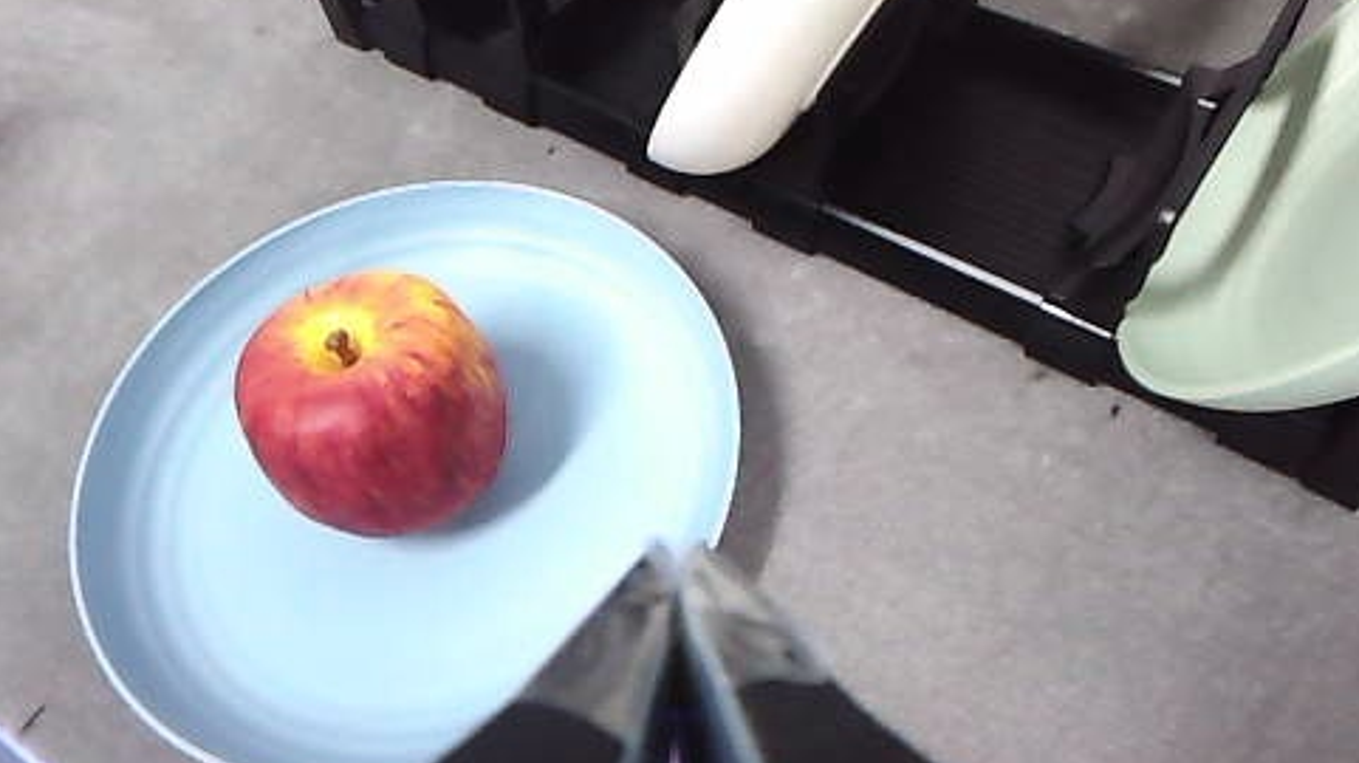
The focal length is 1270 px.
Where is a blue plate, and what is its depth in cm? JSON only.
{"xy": [320, 659], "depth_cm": 35.7}
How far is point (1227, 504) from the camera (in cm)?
36.3
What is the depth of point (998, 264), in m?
0.412
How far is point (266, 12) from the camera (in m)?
0.521
